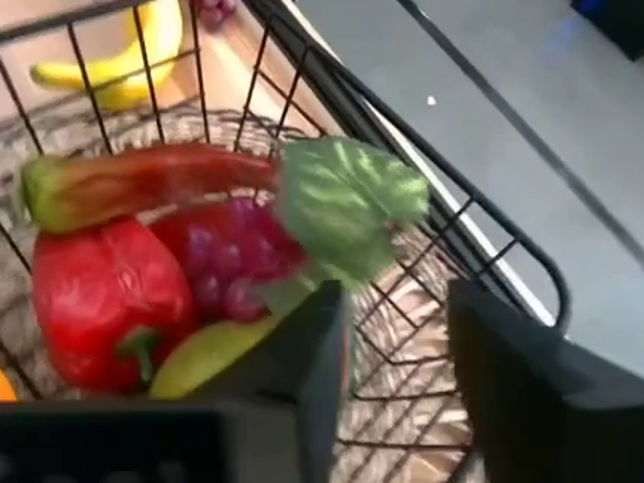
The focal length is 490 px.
Operator: Check whether the green leaf at (348, 207) lies right of the TCP.
Robot: No.
Operator: For alignment with the red pepper at (109, 297), would you move the gripper left or right? Reply in plain English.
Robot: In the photo, the red pepper at (109, 297) is found to the left of the gripper.
Operator: In gripper-forward terms, how far away is the red pepper at (109, 297) from the tips? (Unit: millimeters) A rough figure will do. Reply in plain English.
Robot: Projected onto the approach axis, the distance from the fingertips to the red pepper at (109, 297) comes to 75 millimetres.
Operator: how far away is the green leaf at (348, 207) from the camera in this shot
(Unit: millimeters) A rough figure will do. Reply in plain English.
Robot: In camera coordinates, the green leaf at (348, 207) has a depth of 138 millimetres.
Operator: How far up or down in the gripper frame must the TCP shift to be aligned with the red pepper at (109, 297)? (Unit: millimeters) A rough figure will do. Reply in plain English.
Robot: In gripper coordinates, the vertical delta from the gripper's pointing axis to the red pepper at (109, 297) is 44 millimetres down.
Operator: How far above or below the gripper's pointing line is the green leaf at (348, 207) in the wrist camera image? (Unit: millimeters) A rough figure will do. Reply in plain English.
Robot: In gripper coordinates, the vertical delta from the gripper's pointing axis to the green leaf at (348, 207) is 9 millimetres up.
